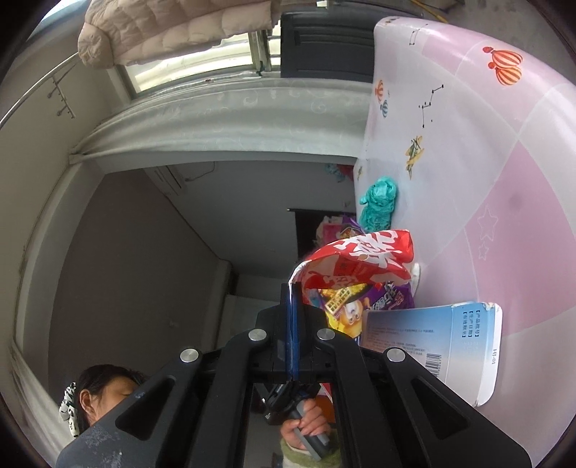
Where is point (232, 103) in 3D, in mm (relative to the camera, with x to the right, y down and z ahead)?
(-276, -582, 824)

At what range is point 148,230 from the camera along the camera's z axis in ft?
7.088

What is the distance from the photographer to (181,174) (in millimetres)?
2087

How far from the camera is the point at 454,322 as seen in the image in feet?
0.342

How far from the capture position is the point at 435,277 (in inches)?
7.26

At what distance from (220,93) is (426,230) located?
99.7 cm

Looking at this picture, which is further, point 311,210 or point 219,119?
point 311,210

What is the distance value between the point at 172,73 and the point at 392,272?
86.23 inches

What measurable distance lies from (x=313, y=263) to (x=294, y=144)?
33.33 inches

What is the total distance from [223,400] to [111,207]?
2.334m

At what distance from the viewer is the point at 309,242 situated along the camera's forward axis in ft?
10.103

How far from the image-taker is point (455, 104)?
130mm

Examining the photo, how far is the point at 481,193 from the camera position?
0.116 metres

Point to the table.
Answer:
(504, 201)

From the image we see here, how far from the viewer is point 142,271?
2.084 metres

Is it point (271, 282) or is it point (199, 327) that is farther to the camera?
point (271, 282)

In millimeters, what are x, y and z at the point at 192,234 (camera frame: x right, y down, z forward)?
(-1553, -8, 3112)

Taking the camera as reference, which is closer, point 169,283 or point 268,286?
point 169,283
